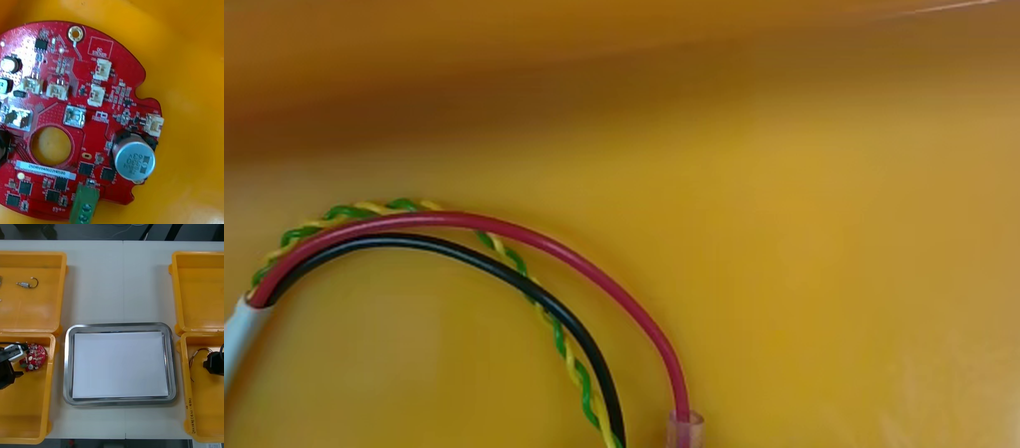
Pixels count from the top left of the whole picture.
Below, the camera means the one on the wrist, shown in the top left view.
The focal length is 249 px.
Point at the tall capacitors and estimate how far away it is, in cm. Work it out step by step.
Pixel: (136, 159)
Edge pixels: (117, 142), (149, 175)
Span in pixels = √((149 − 117)² + (175 − 142)²) = 46 px
True span ≈ 1.8 cm
Distance = focal length × true span ÷ span in pixels = 249 × 1.8 ÷ 46 = 9.7 cm
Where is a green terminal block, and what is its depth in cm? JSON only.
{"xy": [82, 213], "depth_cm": 10.3}
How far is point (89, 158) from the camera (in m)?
0.112
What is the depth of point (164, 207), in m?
0.122
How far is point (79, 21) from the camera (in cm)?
11.7
